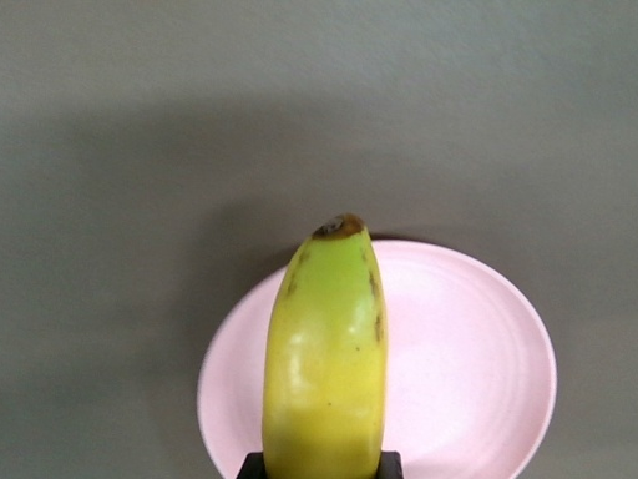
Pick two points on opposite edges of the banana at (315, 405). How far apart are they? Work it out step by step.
Actual size ≈ 3.4 cm
Edges: (263, 403), (382, 408)
Size in the image = sqrt((382 - 263)^2 + (408 - 403)^2) = 119 px
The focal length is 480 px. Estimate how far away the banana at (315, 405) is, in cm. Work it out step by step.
Depth = focal length * actual size / size in the image = 480 * 3.4 / 119 = 13.7 cm
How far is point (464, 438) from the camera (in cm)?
30.2
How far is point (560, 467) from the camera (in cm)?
32.8
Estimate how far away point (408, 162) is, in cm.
23.9
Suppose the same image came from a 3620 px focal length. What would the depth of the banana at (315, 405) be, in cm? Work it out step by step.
Depth = focal length * actual size / size in the image = 3620 * 3.4 / 119 = 103.4 cm
